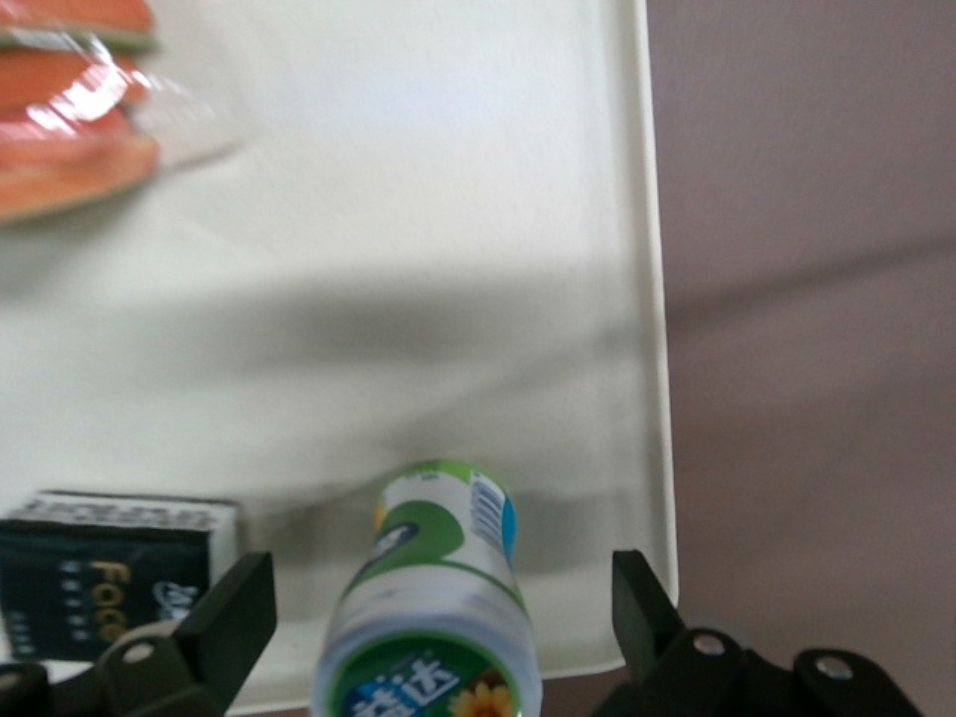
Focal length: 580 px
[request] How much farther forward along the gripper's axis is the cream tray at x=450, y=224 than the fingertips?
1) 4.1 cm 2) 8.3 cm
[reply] 1) 4.1 cm
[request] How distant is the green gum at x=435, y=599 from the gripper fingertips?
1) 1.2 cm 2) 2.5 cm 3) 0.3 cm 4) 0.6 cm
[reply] 2) 2.5 cm
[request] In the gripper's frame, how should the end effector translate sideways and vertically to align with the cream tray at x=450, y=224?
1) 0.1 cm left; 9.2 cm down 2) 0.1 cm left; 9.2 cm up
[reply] 2) 0.1 cm left; 9.2 cm up
